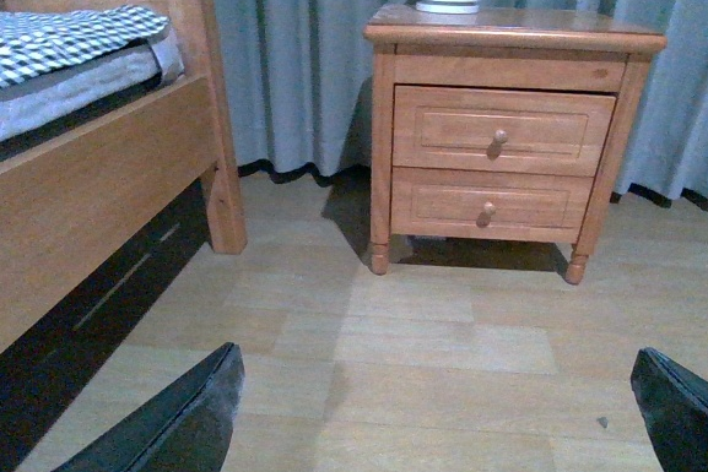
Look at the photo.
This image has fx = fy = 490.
1. If this photo were cut into a left photo and a right photo, which one, right or left, would the checked cover seen at [39, 43] mostly be missing from?
right
2. On which side should I place a label so it stays clear of the checked cover seen at [39, 43], right or left?
right
